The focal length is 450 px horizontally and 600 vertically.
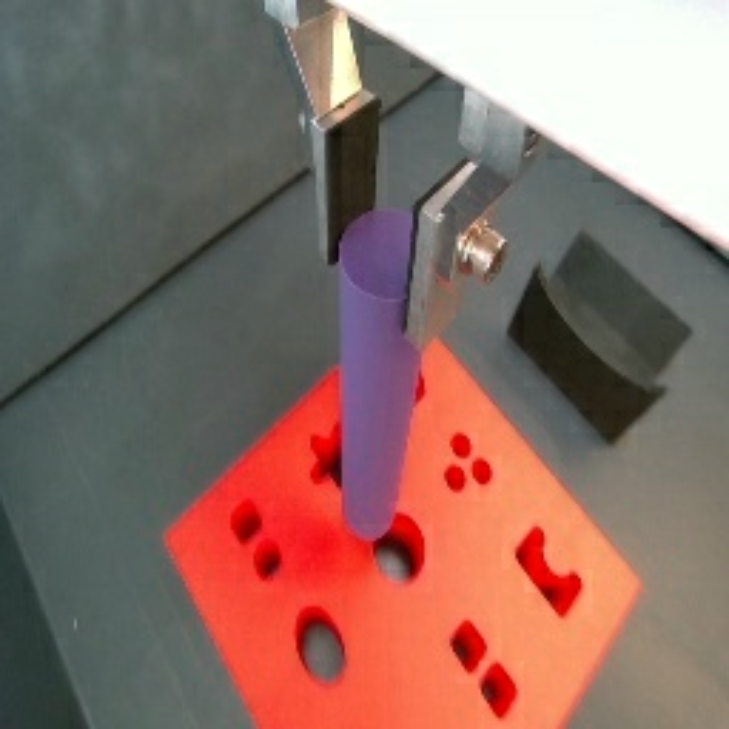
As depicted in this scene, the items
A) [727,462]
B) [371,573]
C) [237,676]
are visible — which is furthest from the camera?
[727,462]

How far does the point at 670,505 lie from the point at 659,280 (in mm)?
184

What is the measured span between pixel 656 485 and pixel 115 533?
43.7 centimetres

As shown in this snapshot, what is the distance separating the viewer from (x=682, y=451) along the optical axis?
14.96 inches

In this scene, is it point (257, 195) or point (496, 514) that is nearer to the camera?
point (496, 514)

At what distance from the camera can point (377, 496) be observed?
0.23 metres

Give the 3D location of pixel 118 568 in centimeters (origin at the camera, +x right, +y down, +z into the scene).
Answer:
(-17.8, 11.2, 33.1)

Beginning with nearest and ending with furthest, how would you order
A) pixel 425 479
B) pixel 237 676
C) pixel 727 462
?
pixel 237 676 < pixel 425 479 < pixel 727 462

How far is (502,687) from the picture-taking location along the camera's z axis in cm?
28.0

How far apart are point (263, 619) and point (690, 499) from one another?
34.7 centimetres

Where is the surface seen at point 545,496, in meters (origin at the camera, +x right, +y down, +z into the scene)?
(0.133, 0.068, 0.311)

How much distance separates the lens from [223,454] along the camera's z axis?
36.7 cm

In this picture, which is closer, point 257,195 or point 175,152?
point 175,152

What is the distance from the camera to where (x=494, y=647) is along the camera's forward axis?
0.899ft

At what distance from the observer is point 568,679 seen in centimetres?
26.8

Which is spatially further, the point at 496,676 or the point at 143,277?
the point at 143,277

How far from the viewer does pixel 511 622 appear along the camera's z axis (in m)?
0.28

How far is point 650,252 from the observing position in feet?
1.53

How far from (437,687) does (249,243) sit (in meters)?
0.34

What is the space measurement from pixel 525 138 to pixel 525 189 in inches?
17.28

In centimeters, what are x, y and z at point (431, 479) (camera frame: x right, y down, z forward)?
(5.3, 5.9, 31.4)

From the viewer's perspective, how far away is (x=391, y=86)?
521 mm

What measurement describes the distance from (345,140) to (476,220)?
48 millimetres
